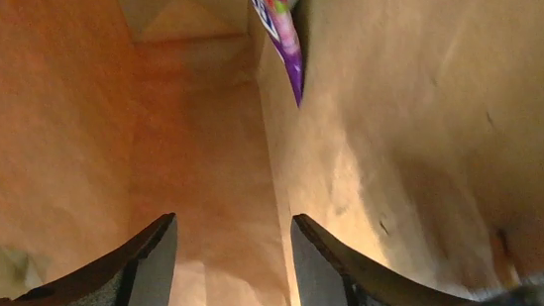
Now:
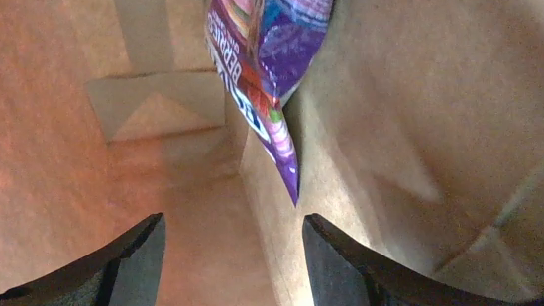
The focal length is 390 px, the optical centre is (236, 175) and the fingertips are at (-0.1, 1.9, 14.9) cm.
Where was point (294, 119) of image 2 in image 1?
[302, 17]
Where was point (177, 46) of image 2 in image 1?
out of view
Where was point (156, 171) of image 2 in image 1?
[178, 74]
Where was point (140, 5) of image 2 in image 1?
out of view
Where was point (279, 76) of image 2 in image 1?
out of view
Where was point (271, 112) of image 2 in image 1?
[276, 4]
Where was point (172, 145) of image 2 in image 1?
[196, 49]
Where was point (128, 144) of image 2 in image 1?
[153, 45]
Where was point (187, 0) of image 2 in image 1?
out of view
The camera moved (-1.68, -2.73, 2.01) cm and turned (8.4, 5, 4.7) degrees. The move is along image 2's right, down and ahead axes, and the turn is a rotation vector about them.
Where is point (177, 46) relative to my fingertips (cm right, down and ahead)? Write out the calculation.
Match in image 1: out of view, so can't triangulate
Depth ≈ 27.0 cm
Right of the camera ≈ -4.1 cm
Down from the camera ≈ -9.1 cm
From the fingertips = (right, down, depth) − fingertips = (-4.1, -9.1, 27.0) − (-0.1, 1.9, 14.9) = (-4.0, -11.0, 12.1) cm
Is that point where the fingertips would close? no
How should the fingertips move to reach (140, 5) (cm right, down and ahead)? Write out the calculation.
Match in image 1: out of view, so can't triangulate
Depth ≈ 24.2 cm
Right of the camera ≈ -6.0 cm
Down from the camera ≈ -10.7 cm
From the fingertips = (right, down, depth) − fingertips = (-6.0, -10.7, 24.2) − (-0.1, 1.9, 14.9) = (-5.9, -12.6, 9.3) cm
Is that point where the fingertips would close? no
